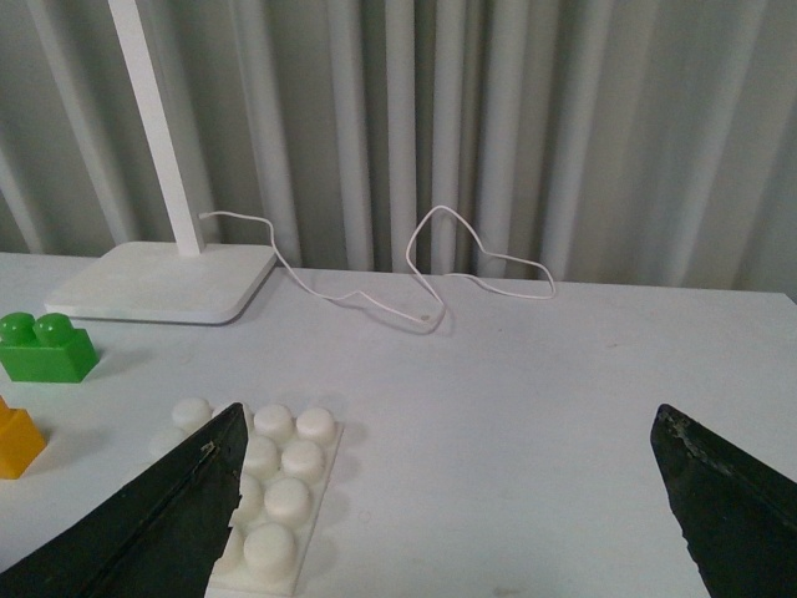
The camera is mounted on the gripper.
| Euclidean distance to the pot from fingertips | Not found |
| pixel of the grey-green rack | Not in frame |
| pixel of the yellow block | [15, 439] |
